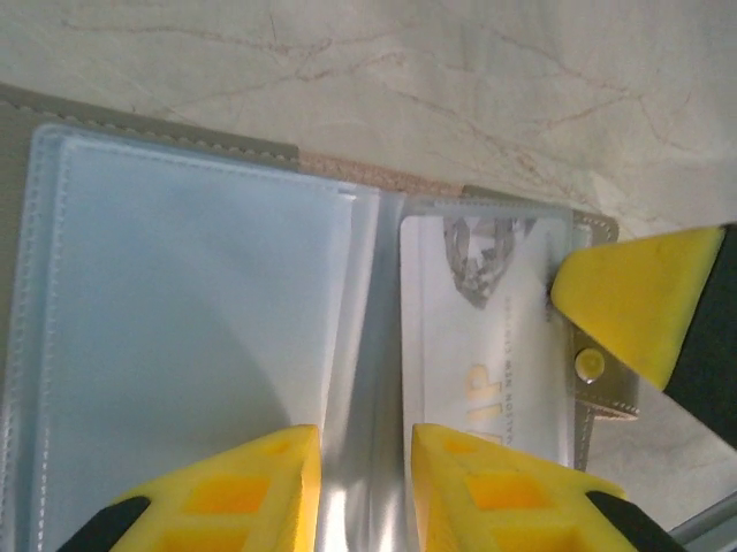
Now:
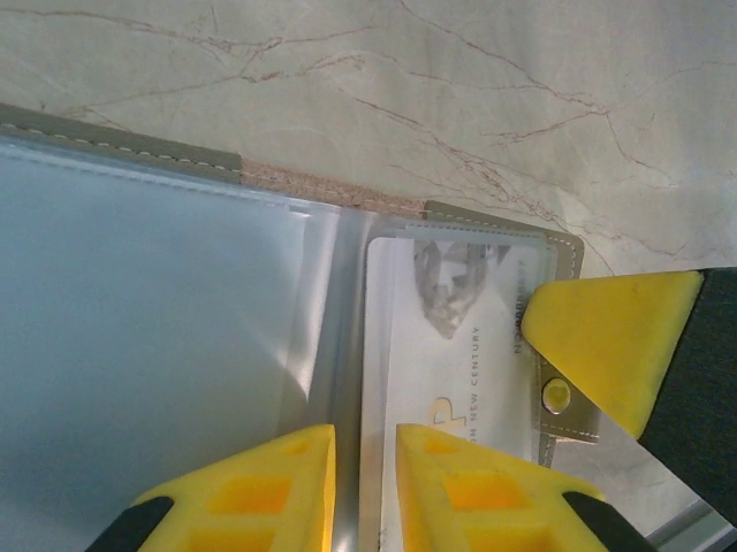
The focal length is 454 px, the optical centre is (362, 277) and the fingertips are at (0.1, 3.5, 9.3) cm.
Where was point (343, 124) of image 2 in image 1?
[387, 116]
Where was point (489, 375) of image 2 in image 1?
[522, 342]
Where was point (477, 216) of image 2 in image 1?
[511, 198]
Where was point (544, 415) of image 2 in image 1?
[578, 383]
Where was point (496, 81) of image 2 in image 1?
[529, 70]
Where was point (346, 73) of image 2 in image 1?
[389, 69]
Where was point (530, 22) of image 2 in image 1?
[561, 13]
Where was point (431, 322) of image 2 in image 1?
[463, 294]
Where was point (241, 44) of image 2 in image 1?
[296, 47]
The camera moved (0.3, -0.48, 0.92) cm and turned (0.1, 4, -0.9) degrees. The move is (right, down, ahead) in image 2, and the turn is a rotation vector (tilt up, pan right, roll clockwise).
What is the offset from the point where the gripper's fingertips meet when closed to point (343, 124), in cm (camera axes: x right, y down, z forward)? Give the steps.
In image 1: (387, 116)
Lens distortion: small
Without the rotation = (387, 116) rotated by (-0.1, -4, 0.9) degrees = (358, 117)
Disparity in x = 358 - 343 = 15 px
Pixels from centre = 358 - 362 = -4 px
Depth = (focal length * move right - pixels from centre * move ahead) / disparity = (454 * 0.3 - (-4) * 0.92) / 15 = (136.2 - (-3.68)) / 15 = 139.88 / 15 = 9.3 cm
Right of the camera = (x - centre x) * depth / focal length = (343 - 362) * 9.3 / 454 = -0.4 cm
Down from the camera = (y - centre y) * depth / focal length = (124 - 277) * 9.3 / 454 = -3.1 cm
Offset = (right, down, depth) - fingertips = (-0.4, -3.1, 9.3) - (0.1, 3.5, 9.3) = (-0.5, -6.6, 0.0) cm
Is that point where the fingertips would close? no
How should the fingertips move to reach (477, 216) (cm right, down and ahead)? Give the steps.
In image 1: (511, 198)
Lens distortion: small
Without the rotation = (511, 198) rotated by (-0.1, -4, 0.9) degrees = (478, 202)
Disparity in y = 202 - 216 = -14 px
Pixels from centre = 202 - 277 = -75 px
Depth = (focal length * move down - pixels from centre * move ahead) / disparity = (454 * (-0.48) - (-75) * 0.92) / (-14) = (-217.92 - (-69)) / (-14) = -148.92 / (-14) = 10.6 cm
Right of the camera = (x - centre x) * depth / focal length = (477 - 362) * 10.6 / 454 = 2.7 cm
Down from the camera = (y - centre y) * depth / focal length = (216 - 277) * 10.6 / 454 = -1.4 cm
Offset = (right, down, depth) - fingertips = (2.7, -1.4, 10.6) - (0.1, 3.5, 9.3) = (2.6, -4.9, 1.3) cm
Is that point where the fingertips would close? no
